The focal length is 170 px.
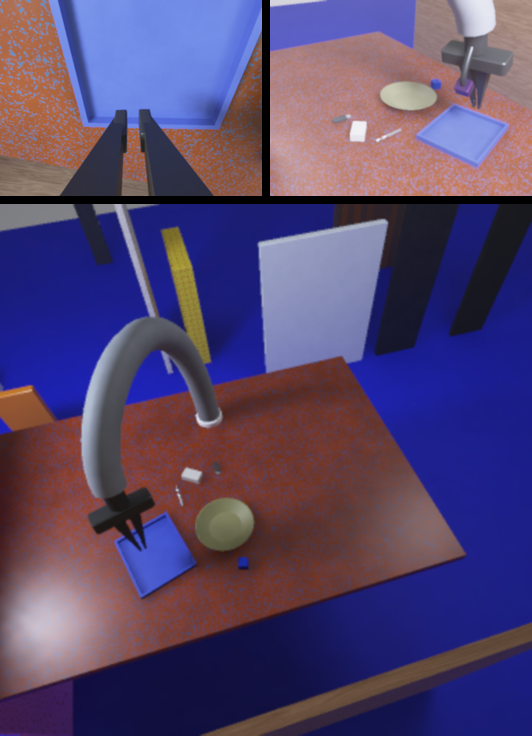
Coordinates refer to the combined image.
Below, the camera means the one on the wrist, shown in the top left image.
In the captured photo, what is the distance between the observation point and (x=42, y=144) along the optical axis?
270 millimetres

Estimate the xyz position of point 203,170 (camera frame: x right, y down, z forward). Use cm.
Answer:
(12.4, 12.4, 29.5)

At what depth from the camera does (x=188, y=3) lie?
0.454 ft

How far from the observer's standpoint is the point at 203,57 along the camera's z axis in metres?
0.166

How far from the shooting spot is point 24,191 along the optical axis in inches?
18.26

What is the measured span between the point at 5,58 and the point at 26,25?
1.90 inches

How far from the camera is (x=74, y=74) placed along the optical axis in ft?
0.565

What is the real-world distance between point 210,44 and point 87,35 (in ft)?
0.368

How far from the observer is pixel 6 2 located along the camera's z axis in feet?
0.486

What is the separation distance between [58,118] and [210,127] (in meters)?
0.194

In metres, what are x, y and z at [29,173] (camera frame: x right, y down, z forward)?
(-0.290, 0.215, 0.499)

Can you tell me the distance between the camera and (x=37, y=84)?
7.88 inches

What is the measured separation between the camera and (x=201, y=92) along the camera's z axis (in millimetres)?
191
